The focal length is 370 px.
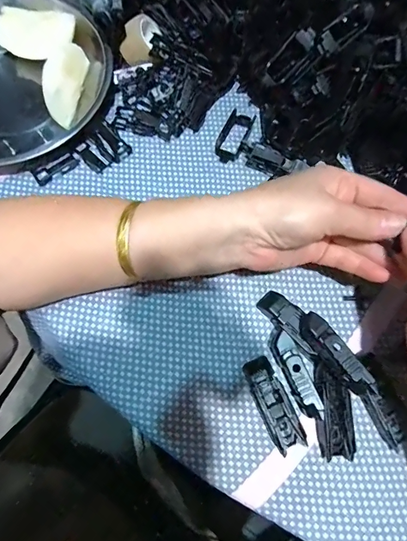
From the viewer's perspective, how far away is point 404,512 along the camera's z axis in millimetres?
244

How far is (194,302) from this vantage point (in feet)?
0.961

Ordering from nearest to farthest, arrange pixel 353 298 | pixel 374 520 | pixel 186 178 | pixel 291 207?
pixel 291 207, pixel 374 520, pixel 353 298, pixel 186 178

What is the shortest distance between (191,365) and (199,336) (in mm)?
23

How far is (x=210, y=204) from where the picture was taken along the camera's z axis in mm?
232

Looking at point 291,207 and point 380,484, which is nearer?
point 291,207

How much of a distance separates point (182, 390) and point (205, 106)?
0.248 meters

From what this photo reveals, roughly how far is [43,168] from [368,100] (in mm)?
277

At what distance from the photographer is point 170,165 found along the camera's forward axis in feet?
1.109

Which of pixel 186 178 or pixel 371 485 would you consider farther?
pixel 186 178

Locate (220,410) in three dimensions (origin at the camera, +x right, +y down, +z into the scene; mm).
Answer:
(13, 102, 266)

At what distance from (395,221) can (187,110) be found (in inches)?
8.13

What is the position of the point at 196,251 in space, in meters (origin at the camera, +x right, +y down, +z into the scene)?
(-0.004, -0.011, 0.230)

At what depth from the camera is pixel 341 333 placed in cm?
28.7

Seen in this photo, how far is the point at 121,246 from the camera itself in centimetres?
23.4

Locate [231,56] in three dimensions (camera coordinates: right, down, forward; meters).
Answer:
(0.025, -0.187, 0.337)

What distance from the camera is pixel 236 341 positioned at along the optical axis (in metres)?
0.283

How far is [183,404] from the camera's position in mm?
267

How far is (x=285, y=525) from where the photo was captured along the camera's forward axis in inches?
9.57

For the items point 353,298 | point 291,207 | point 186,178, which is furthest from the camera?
point 186,178

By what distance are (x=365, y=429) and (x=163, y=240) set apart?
19.8 centimetres

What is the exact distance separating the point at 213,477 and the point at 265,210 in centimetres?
18.5
